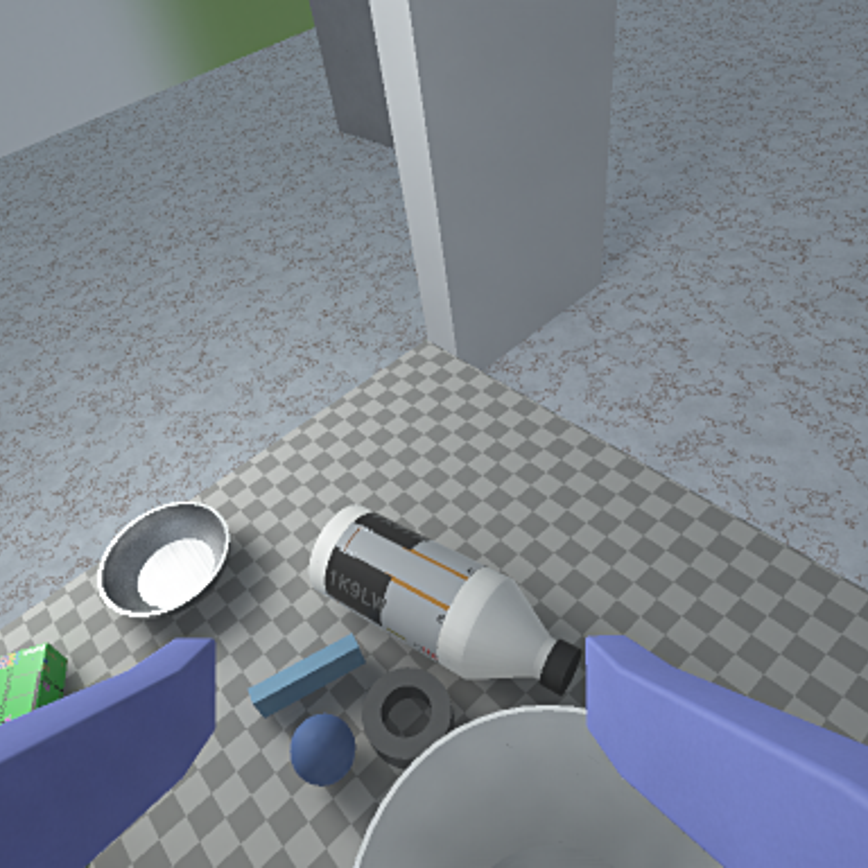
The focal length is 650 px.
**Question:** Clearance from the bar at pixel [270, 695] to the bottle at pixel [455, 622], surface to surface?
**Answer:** 0.012 m

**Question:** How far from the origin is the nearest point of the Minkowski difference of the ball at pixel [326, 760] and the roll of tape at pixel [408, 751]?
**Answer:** 0.007 m

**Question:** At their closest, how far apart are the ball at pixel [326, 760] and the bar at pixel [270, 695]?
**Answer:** 0.027 m

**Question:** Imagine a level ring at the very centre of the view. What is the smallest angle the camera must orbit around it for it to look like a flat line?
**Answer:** 45 degrees

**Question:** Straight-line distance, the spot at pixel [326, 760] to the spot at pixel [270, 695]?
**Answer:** 0.064 m

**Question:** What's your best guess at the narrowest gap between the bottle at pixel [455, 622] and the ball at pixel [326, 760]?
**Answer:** 0.060 m

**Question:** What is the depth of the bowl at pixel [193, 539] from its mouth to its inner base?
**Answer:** 0.024 m

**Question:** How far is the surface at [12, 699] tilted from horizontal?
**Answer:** 0 degrees

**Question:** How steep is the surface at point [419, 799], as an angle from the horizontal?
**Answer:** 87 degrees

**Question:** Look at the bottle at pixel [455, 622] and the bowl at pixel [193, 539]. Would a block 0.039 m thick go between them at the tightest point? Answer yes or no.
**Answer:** yes

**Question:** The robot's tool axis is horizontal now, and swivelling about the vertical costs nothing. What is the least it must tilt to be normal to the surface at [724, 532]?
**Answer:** 90 degrees

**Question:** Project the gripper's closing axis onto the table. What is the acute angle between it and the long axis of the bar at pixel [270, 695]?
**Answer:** 26 degrees

